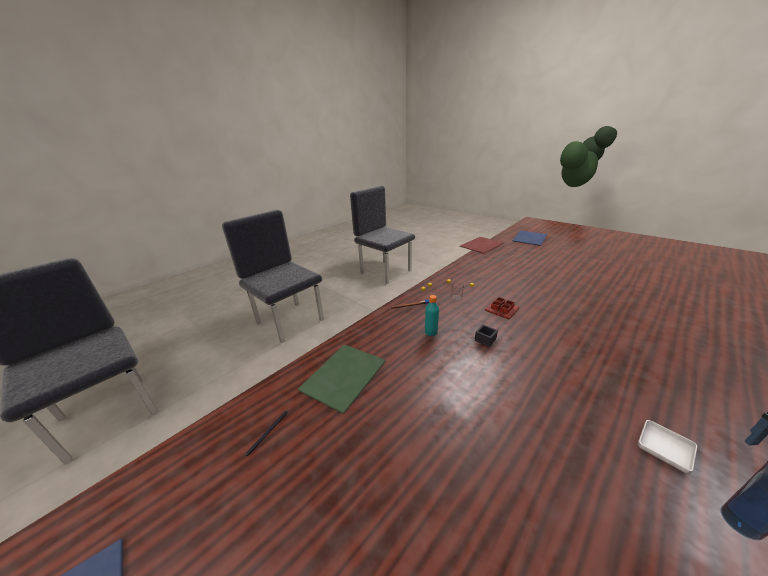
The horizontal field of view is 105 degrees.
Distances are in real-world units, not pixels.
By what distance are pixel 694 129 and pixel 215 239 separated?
5.90m

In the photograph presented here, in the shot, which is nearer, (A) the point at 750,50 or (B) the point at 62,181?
(B) the point at 62,181

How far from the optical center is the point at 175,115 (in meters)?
3.17

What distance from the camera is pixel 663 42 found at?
3276 mm

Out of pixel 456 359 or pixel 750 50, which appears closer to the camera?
pixel 456 359

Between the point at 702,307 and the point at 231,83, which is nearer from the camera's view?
the point at 702,307

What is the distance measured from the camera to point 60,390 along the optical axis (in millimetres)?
1447

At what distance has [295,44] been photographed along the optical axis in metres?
3.85

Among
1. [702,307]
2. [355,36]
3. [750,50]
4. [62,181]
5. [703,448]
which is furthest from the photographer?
[355,36]

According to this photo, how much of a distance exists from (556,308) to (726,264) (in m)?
1.28

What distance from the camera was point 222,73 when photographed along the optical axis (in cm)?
336.8

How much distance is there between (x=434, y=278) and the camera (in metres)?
1.72

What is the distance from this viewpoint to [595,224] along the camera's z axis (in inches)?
170.87

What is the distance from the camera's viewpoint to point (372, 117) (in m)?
5.14

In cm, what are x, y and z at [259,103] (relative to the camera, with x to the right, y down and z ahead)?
(-158.6, -235.1, 374.7)

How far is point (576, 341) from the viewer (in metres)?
1.19

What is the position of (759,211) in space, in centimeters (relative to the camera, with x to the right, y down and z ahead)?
(418.1, -85.2, 327.5)

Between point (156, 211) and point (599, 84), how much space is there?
5595 millimetres

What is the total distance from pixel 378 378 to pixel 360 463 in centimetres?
30.5

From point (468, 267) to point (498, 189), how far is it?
12.793ft

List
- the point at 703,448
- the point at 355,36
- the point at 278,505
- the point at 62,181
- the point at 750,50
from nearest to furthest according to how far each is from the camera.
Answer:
the point at 278,505 → the point at 703,448 → the point at 62,181 → the point at 750,50 → the point at 355,36

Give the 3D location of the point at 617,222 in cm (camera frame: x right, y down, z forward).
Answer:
(330.1, -92.6, 415.7)

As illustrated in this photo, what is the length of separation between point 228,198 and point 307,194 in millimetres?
1206
